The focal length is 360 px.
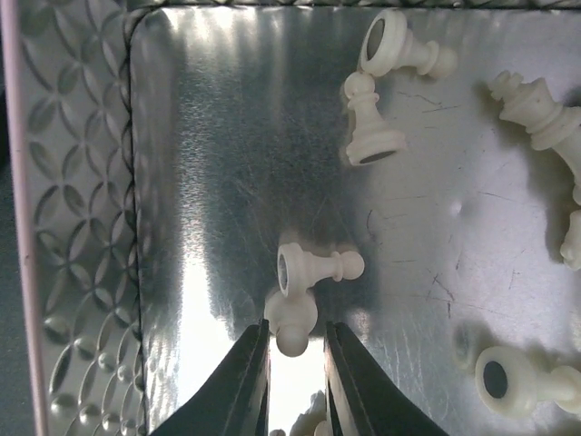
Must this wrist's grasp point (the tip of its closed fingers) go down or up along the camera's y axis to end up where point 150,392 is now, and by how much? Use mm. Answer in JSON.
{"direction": "down", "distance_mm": 24}

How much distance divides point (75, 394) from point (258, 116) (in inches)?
3.25

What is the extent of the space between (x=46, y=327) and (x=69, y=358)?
0.011m

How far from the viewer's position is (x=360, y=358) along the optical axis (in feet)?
0.229

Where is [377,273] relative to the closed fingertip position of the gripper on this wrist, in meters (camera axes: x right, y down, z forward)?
(0.025, -0.016, 0.015)

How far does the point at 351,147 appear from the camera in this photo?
0.309 feet

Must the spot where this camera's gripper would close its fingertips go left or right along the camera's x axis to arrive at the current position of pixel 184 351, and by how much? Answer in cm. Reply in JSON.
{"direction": "left", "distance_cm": 3.6}

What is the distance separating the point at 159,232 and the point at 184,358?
42 millimetres

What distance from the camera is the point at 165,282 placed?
0.111m

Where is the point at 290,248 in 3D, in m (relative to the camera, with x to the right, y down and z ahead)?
(0.001, 0.008, 0.100)

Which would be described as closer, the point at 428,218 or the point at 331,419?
the point at 331,419

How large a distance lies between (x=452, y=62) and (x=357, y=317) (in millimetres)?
79

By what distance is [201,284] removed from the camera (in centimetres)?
11.1

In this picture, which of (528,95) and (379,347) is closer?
(528,95)

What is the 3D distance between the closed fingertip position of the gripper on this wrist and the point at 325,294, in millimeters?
21

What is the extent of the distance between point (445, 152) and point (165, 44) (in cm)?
8.7

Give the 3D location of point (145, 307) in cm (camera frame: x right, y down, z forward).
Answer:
(-4.5, 2.8, 11.2)

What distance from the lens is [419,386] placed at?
116 millimetres

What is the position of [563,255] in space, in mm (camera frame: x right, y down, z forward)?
(83, 11, 105)

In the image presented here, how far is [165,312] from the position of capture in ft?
0.369

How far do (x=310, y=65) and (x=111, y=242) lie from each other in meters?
0.073

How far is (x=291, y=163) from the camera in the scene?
0.105 metres

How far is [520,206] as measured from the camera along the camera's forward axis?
4.19 inches

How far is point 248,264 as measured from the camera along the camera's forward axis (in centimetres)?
11.0

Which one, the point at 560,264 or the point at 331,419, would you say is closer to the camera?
the point at 331,419
